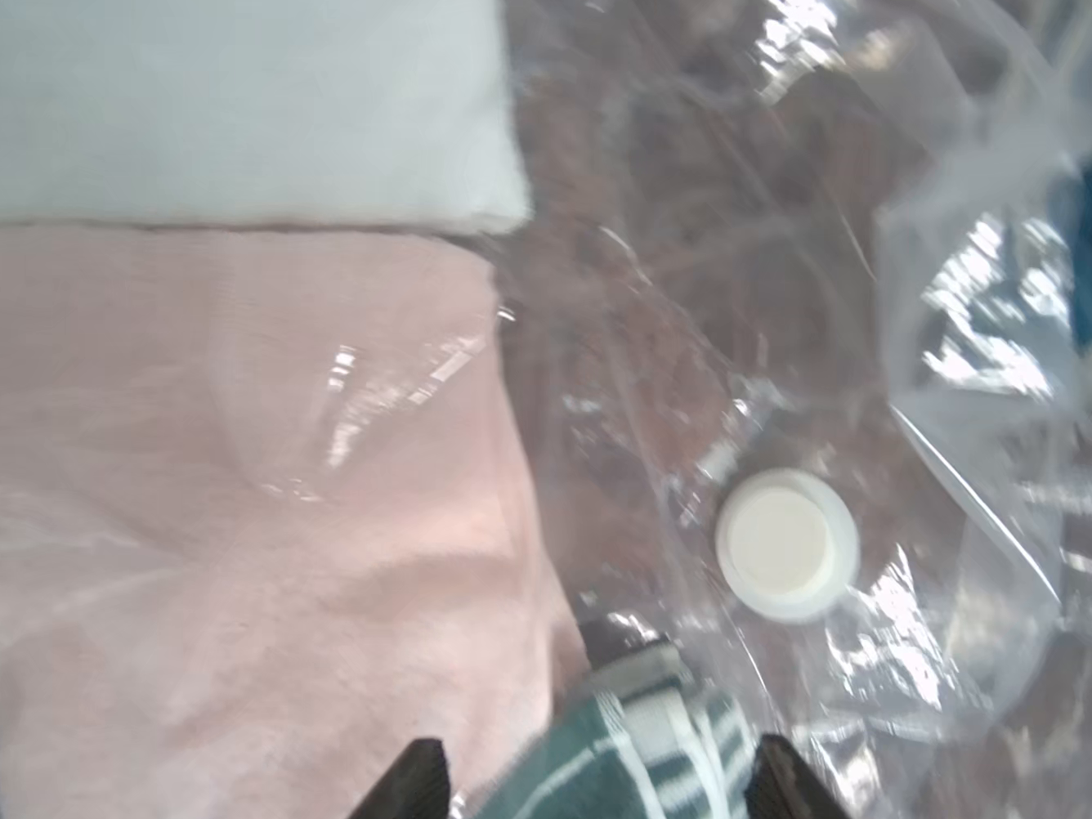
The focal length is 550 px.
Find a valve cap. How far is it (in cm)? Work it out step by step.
Pixel: (788, 553)
Endpoints: (748, 477), (825, 613)
Size in pixels = √((825 − 748)² + (613 − 477)²) = 156 px
Actual size ≈ 7.0 cm
Distance = focal length × actual size / size in pixels = 550 × 7.0 / 156 = 24.7 cm
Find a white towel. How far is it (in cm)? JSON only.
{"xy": [158, 93], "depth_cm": 17.1}
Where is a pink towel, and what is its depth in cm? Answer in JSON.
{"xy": [198, 492], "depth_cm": 17.2}
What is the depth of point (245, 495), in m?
0.18
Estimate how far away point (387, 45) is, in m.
0.20
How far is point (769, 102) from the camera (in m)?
0.25
